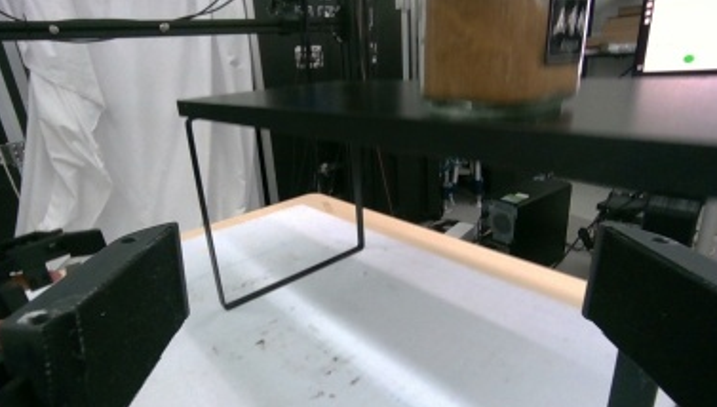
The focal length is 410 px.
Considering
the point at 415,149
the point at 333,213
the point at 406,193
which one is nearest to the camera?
the point at 415,149

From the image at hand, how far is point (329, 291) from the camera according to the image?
17.88 inches

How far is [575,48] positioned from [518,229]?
4.909 ft

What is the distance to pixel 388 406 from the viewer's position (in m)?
0.301

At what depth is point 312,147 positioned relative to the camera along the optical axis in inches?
86.76

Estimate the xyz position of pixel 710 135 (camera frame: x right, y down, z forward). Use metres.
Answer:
(0.095, -0.018, 0.114)

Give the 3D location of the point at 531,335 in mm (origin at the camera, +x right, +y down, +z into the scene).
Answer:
(152, 116, 364)

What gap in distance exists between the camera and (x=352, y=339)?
0.375 m

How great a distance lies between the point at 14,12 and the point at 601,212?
2.143 metres

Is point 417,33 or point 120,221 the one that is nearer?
point 120,221

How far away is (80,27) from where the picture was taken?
3.209 ft

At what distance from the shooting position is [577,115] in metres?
0.159

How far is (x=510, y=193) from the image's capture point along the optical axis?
5.585 ft

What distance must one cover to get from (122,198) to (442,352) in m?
1.695

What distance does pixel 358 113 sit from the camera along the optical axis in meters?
0.209

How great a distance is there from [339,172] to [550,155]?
85.33 inches

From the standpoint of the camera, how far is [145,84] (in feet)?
5.472

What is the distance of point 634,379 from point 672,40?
5.155ft

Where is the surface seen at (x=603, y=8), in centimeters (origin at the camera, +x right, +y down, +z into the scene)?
(160.1, -127.5, 276.0)

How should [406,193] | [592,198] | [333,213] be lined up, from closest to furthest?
[333,213] < [406,193] < [592,198]

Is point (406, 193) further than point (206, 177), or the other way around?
point (406, 193)

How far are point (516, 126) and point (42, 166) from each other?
1776 millimetres

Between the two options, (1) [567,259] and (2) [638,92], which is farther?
(1) [567,259]
